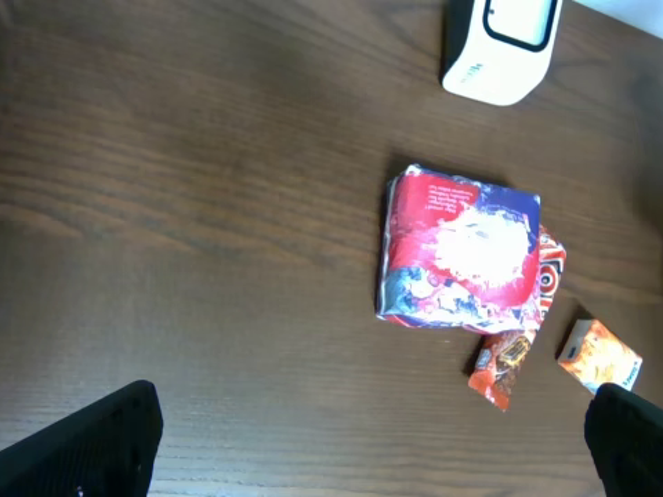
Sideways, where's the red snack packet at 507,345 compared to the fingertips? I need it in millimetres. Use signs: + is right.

+118

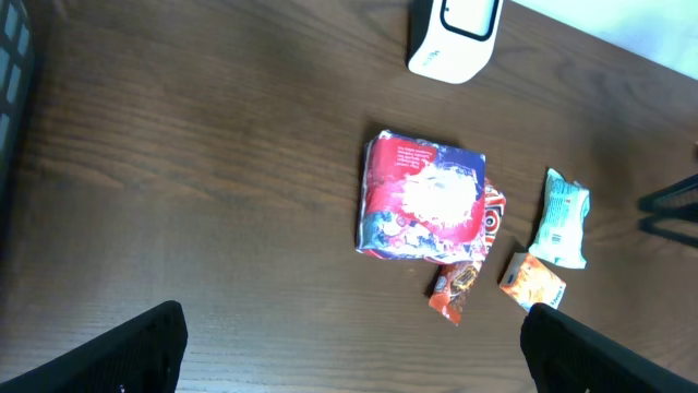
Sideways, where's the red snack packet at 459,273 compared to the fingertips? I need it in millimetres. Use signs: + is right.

+118

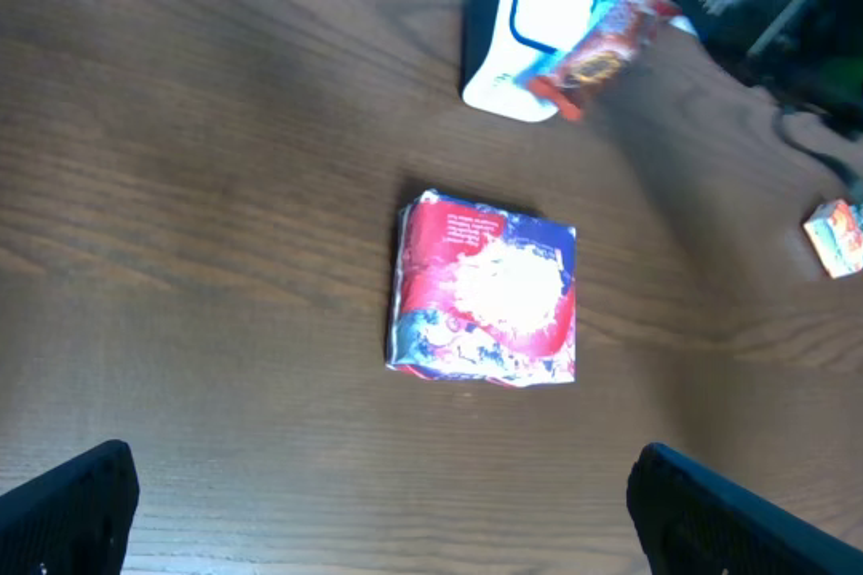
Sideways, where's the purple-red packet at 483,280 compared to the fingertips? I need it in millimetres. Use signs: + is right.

+69

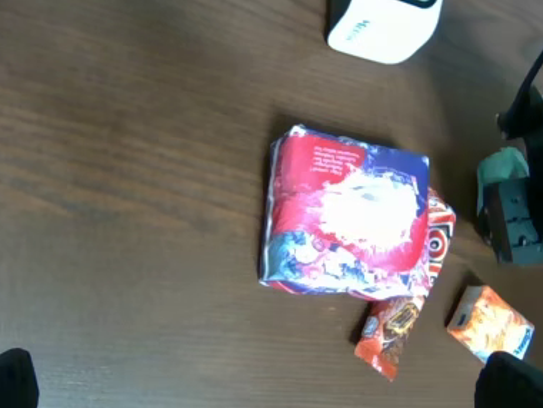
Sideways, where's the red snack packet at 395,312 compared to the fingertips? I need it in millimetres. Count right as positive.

+118

